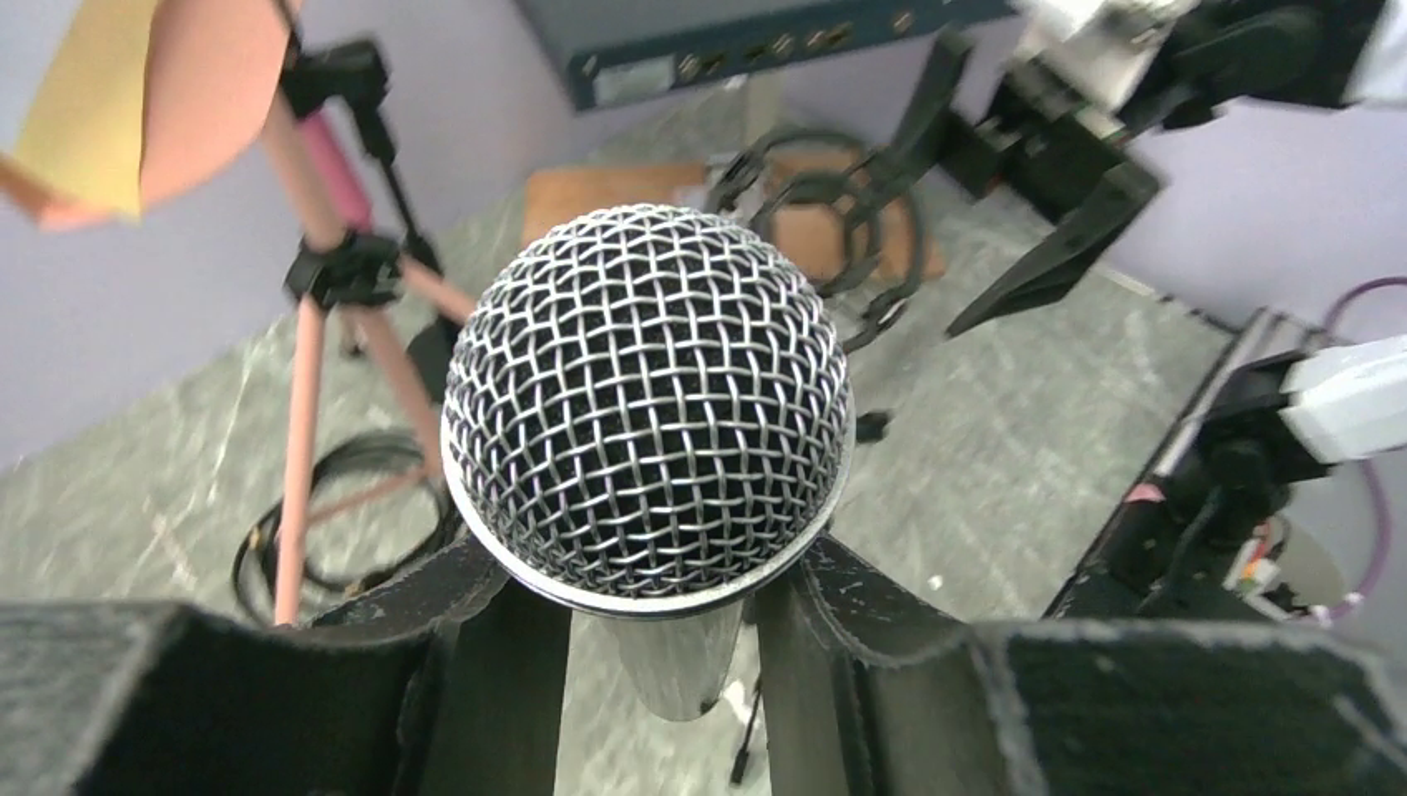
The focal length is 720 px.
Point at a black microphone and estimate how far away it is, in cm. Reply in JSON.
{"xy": [647, 398], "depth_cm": 7.6}
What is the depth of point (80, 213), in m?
0.134
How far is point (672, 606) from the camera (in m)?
0.084
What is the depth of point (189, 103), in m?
0.154
